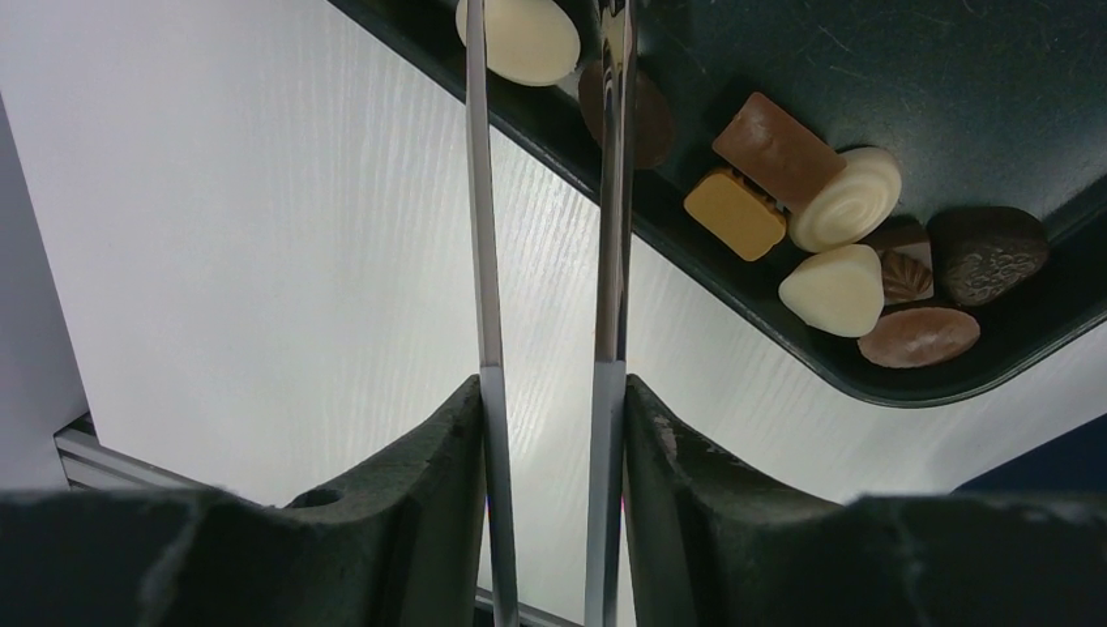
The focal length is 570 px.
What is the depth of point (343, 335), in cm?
27.0
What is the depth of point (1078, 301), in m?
0.17
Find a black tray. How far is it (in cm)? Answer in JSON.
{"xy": [958, 84], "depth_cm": 16.5}
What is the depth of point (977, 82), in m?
0.16
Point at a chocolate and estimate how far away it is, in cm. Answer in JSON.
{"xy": [990, 242], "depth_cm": 17.1}
